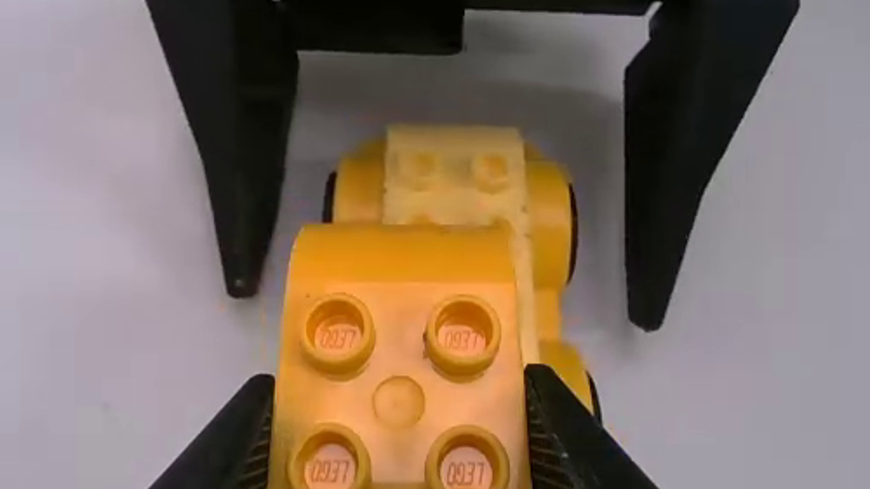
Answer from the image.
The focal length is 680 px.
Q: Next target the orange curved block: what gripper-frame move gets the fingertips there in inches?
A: left: 0.0 inches, up: 0.4 inches, back: 0.3 inches
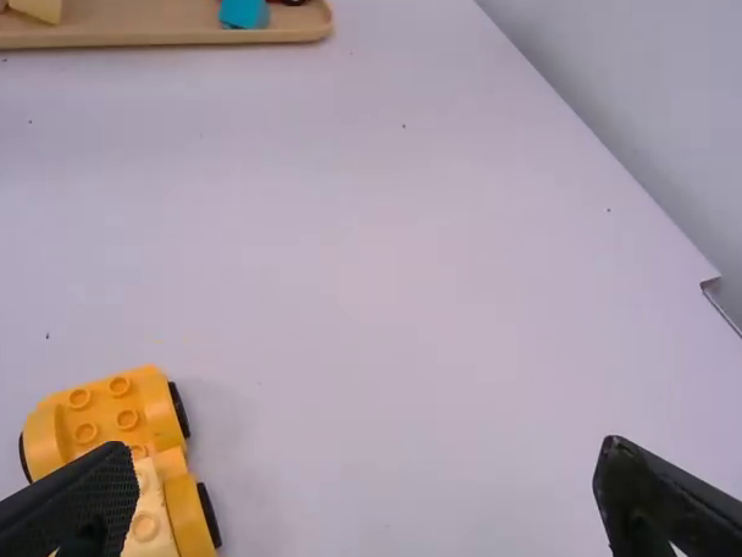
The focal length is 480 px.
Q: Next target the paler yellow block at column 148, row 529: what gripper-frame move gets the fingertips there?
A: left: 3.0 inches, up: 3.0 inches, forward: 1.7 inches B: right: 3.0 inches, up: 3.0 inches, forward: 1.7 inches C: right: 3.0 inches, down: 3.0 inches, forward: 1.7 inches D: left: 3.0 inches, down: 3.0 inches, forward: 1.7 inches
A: D
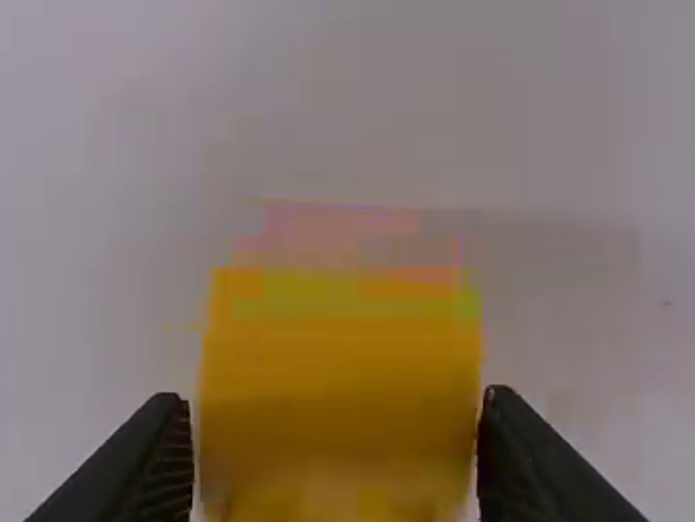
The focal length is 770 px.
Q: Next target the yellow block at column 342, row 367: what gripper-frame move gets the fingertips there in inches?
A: right: 0.0 inches, up: 0.4 inches, back: 0.0 inches
